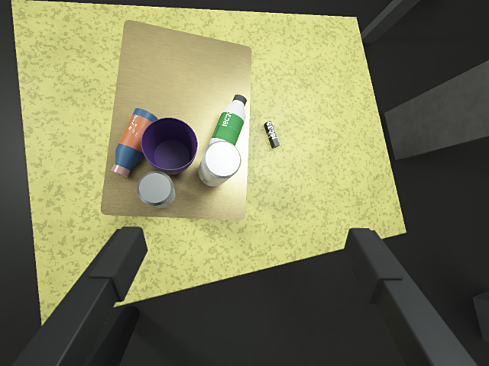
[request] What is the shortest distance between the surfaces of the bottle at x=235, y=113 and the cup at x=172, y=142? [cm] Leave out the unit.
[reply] 3.4
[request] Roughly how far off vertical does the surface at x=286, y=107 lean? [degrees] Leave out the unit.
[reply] 90
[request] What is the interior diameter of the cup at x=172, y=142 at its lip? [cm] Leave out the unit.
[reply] 9.0
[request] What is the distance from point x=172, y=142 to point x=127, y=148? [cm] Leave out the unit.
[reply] 9.0
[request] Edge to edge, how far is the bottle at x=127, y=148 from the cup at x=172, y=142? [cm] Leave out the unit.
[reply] 1.0
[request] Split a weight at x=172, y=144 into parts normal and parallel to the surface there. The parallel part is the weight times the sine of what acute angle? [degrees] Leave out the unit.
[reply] 2
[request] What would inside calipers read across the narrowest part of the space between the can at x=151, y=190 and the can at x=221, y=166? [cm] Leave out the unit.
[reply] 5.8
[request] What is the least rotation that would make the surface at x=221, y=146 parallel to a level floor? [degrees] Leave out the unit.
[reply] 1
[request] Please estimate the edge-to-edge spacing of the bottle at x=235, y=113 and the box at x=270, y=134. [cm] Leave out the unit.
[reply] 5.1
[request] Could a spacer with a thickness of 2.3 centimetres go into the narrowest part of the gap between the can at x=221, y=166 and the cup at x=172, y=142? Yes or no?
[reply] no
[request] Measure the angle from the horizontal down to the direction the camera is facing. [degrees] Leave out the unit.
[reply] 73
